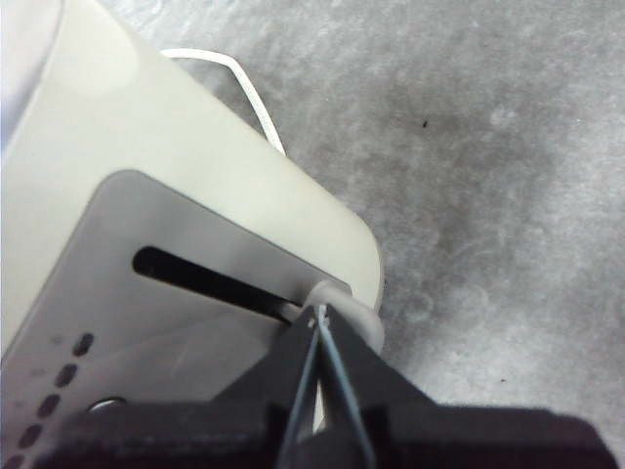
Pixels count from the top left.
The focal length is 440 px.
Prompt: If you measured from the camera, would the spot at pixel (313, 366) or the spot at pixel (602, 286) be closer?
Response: the spot at pixel (313, 366)

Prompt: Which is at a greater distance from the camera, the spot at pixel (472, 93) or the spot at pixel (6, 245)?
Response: the spot at pixel (472, 93)

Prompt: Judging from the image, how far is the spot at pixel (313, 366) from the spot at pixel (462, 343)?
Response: 10.2 cm

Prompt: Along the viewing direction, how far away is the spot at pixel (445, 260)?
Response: 20.2 cm

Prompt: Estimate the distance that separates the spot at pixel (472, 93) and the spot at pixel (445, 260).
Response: 8.9 cm

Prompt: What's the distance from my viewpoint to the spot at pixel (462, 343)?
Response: 18.6 cm

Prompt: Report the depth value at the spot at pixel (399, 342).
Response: 20.0 cm

